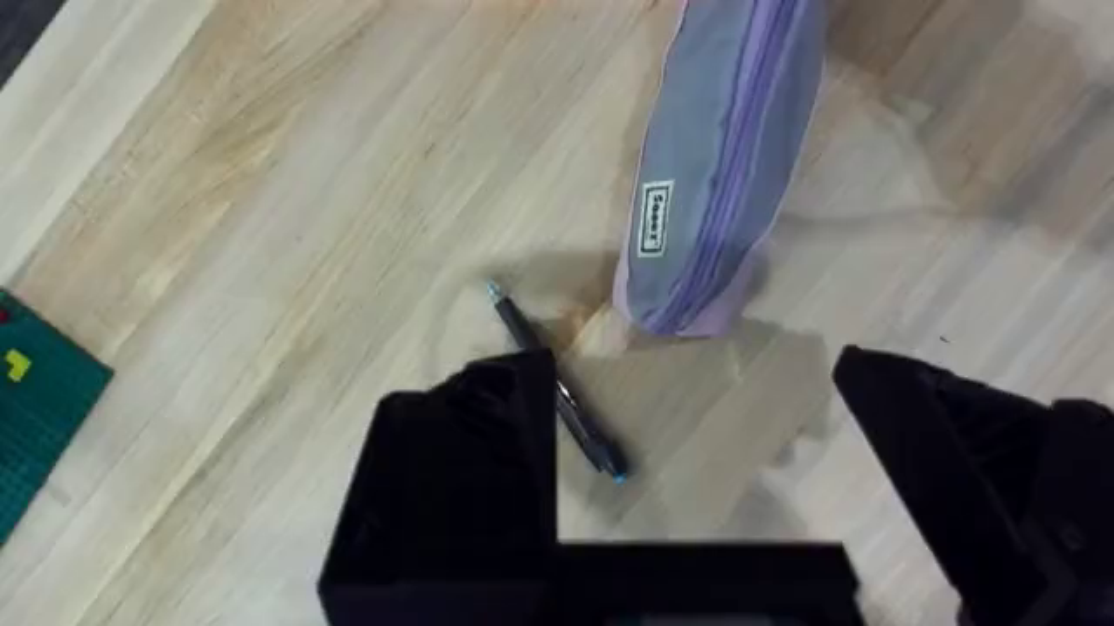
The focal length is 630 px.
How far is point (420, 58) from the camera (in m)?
0.402
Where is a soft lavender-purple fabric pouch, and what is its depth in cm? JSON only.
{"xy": [723, 157], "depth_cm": 29.1}
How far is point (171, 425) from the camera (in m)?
0.415
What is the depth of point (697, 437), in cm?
38.4
